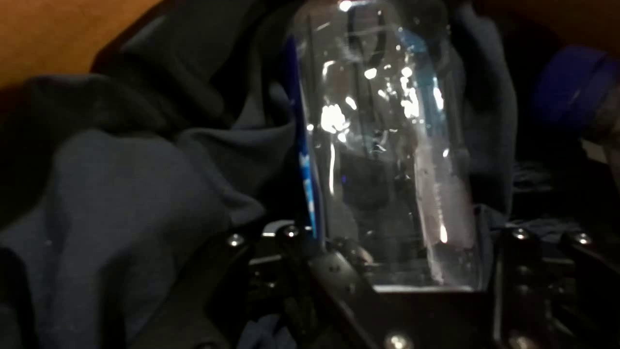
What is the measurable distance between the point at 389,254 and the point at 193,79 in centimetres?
9.2

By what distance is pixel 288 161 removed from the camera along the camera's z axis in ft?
0.43

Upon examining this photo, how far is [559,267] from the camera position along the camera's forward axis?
4.39 inches

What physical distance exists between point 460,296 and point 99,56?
0.15m

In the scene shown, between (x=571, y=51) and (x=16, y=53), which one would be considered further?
(x=571, y=51)

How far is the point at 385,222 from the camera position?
0.12m

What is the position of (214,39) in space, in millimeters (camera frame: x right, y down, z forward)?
(-37, -52, 137)

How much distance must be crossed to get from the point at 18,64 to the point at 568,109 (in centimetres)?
19.1

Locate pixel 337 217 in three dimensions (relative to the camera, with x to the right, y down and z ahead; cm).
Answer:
(0.9, 1.5, 12.7)

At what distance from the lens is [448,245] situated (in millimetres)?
120

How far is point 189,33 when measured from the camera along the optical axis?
0.429 ft

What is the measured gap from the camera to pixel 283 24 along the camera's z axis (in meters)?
0.14

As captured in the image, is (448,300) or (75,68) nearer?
(448,300)

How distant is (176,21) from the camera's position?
129 millimetres

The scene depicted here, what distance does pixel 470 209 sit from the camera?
0.393 ft

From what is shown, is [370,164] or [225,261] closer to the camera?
[225,261]

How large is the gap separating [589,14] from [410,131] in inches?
3.76

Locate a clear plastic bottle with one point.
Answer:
[367, 180]
